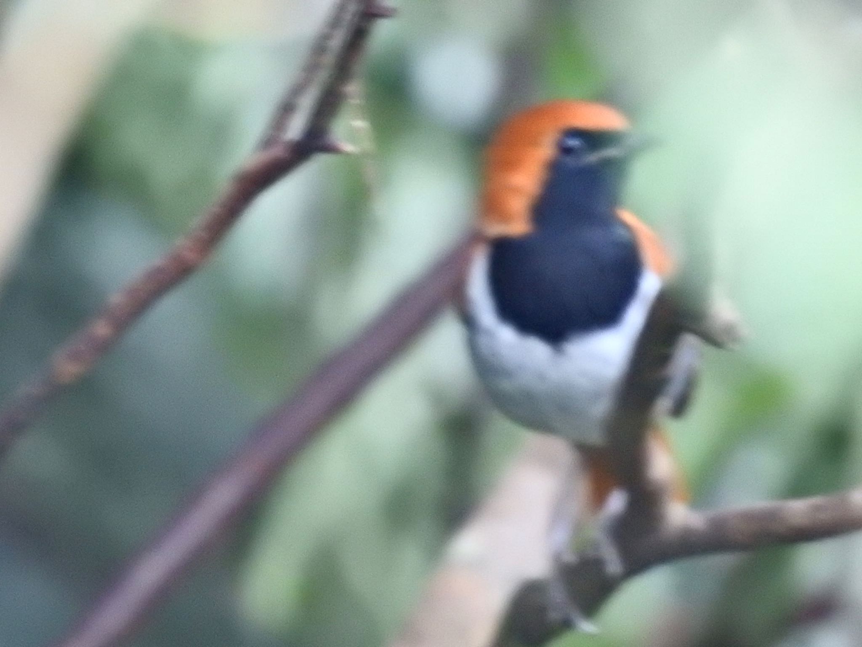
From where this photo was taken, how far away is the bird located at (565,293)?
0.547 m
